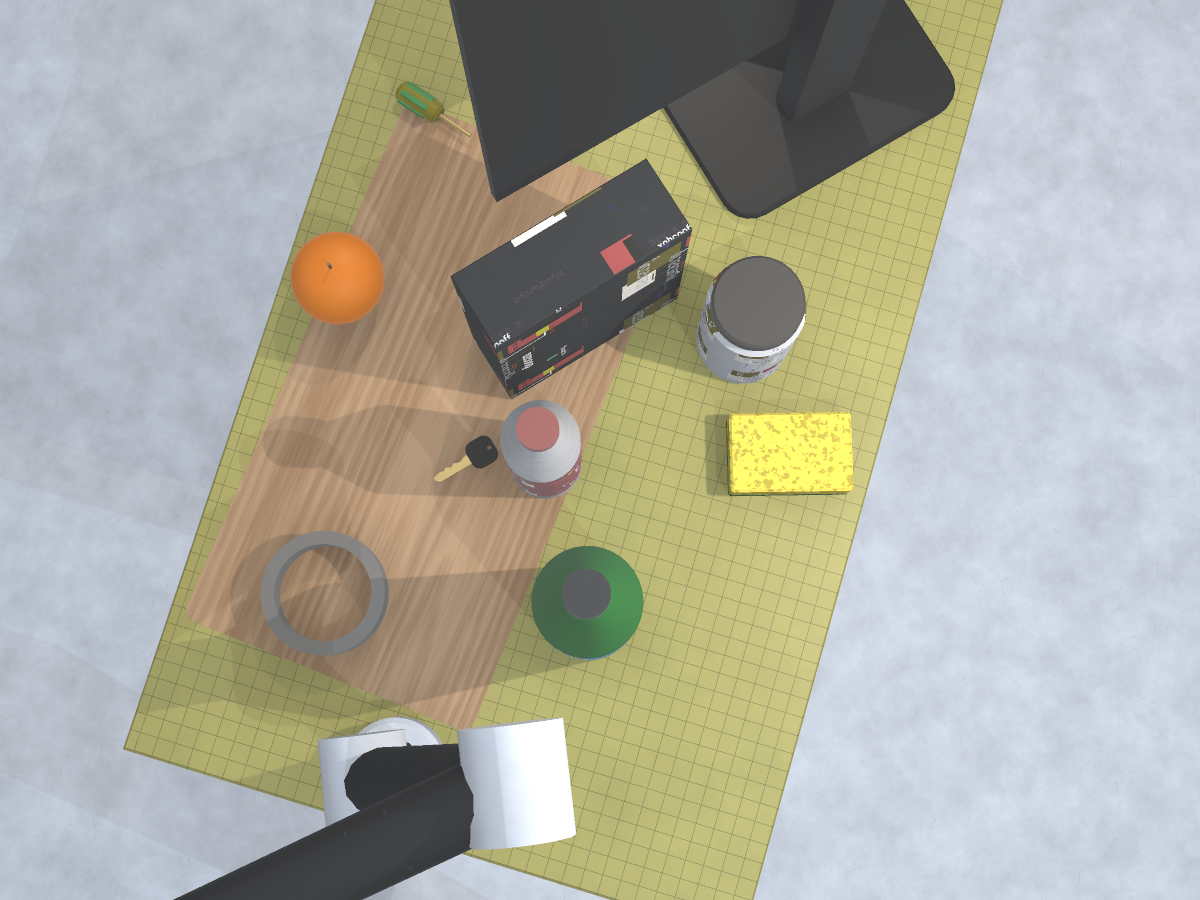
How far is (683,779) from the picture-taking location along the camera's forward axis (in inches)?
48.46

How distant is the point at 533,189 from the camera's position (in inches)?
51.05

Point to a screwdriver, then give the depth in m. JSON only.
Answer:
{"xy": [424, 104], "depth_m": 1.286}

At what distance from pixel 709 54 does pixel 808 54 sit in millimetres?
98

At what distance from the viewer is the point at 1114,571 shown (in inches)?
84.18

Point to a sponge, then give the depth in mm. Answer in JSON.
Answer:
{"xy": [789, 454], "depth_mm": 1237}

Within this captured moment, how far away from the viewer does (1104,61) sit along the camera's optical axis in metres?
2.239

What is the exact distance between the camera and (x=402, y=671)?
1.242 meters

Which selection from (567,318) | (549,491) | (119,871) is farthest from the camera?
(119,871)

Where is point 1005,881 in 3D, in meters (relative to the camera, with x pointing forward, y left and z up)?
(2.081, -0.536, -0.571)

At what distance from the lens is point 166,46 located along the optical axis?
2238mm

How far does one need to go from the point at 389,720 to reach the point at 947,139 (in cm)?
65.4

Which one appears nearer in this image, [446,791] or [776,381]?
[446,791]

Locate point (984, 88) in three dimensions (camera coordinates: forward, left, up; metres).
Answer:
(2.233, -0.546, 0.513)

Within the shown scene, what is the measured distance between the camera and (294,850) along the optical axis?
877mm

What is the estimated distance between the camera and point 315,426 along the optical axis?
1.269 metres

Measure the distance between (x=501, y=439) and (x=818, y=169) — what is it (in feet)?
1.207

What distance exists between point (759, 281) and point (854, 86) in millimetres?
251

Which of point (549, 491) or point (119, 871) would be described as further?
point (119, 871)
